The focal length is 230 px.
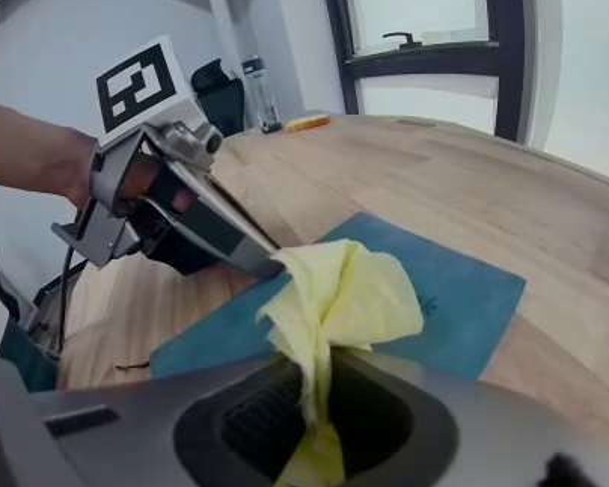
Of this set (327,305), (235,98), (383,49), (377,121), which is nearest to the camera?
(327,305)

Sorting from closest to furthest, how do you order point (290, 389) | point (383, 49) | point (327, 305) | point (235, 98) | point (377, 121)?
point (290, 389), point (327, 305), point (377, 121), point (383, 49), point (235, 98)

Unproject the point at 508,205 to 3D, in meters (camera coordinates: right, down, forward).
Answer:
(0.202, -0.036, 0.174)

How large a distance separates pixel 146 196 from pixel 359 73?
1.251 metres

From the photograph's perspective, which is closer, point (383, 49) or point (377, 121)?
point (377, 121)

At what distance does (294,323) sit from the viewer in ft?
0.317

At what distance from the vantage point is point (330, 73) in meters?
1.042

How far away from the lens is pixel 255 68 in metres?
0.585

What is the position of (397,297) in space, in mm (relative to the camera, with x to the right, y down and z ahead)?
(46, 27, 106)

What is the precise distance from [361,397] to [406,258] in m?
0.098

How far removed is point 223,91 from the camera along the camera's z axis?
131.4 centimetres

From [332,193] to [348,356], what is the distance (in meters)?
0.213

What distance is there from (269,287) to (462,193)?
0.709ft

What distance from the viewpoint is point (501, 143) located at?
28.5cm

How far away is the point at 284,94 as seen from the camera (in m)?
1.275

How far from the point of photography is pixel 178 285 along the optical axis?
0.680 feet

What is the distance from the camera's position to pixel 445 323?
0.104 metres

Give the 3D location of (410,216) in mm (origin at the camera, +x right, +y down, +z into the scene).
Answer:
(101, -26, 202)

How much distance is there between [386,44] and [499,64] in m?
0.589

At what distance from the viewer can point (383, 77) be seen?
87.9 cm

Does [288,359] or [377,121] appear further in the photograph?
[377,121]

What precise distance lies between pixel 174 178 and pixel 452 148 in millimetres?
378

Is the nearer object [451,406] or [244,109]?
[451,406]
